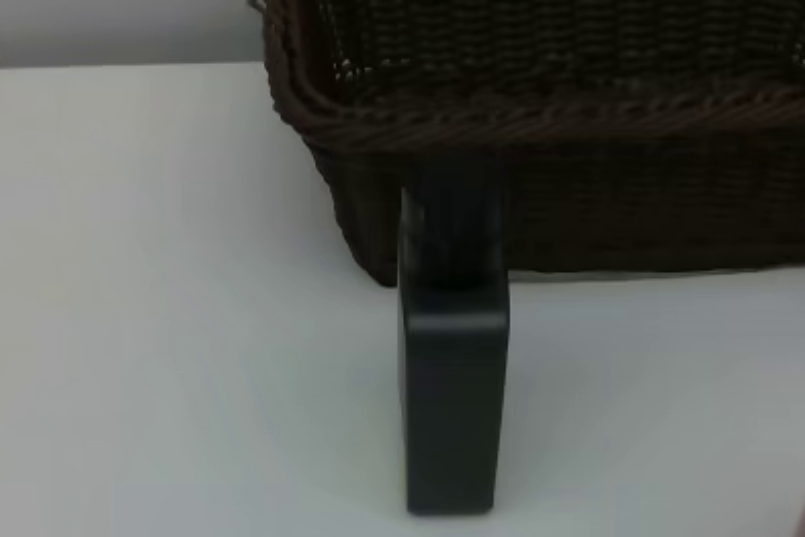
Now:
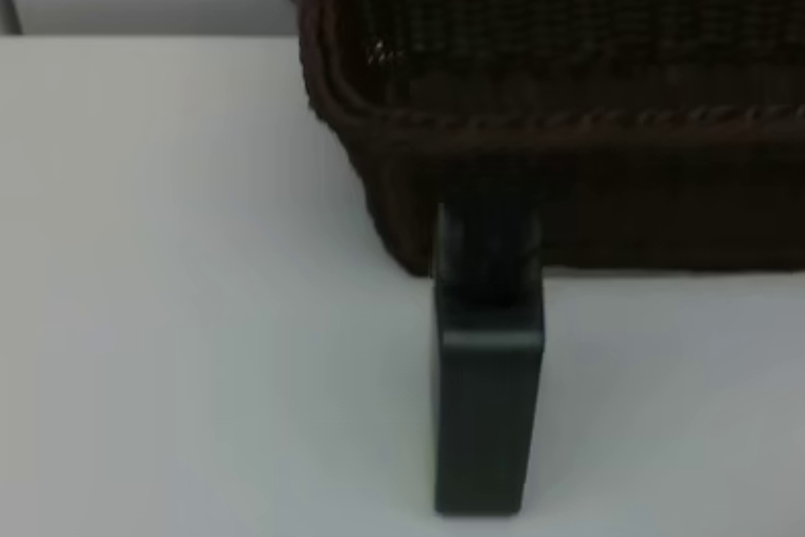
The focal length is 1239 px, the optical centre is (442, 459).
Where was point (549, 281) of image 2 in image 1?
[519, 283]
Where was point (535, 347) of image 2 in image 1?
[501, 329]
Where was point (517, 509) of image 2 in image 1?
[489, 506]
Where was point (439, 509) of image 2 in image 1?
[412, 508]
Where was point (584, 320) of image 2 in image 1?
[550, 324]
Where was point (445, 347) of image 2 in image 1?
[411, 333]
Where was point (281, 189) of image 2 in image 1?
[251, 203]
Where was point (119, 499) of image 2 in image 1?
[92, 505]
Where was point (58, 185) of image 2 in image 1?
[29, 206]
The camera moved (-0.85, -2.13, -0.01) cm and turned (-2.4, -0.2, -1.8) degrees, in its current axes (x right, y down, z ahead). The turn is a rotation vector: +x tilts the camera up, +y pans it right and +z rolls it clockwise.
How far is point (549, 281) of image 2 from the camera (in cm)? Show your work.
In image 1: (519, 283)
Lens distortion: small
Without the rotation = (519, 283) rotated by (2.4, 0.2, 1.8) degrees = (530, 232)
Parallax in y = 232 - 281 = -49 px
Pixels from centre = 232 - 459 = -227 px
Depth = (focal length * move down - pixels from centre * move ahead) / parallax = (1239 * (-2.13) - (-227) * (-0.01)) / (-49) = (-2639.07 - 2.27) / (-49) = -2641.34 / (-49) = 53.9 cm
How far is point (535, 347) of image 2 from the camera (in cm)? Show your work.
In image 1: (501, 329)
Lens distortion: small
Without the rotation = (501, 329) rotated by (2.4, 0.2, 1.8) degrees = (511, 278)
Parallax in y = 278 - 347 = -69 px
Pixels from centre = 278 - 459 = -181 px
Depth = (focal length * move down - pixels from centre * move ahead) / parallax = (1239 * (-2.13) - (-181) * (-0.01)) / (-69) = (-2639.07 - 1.81) / (-69) = -2640.88 / (-69) = 38.3 cm
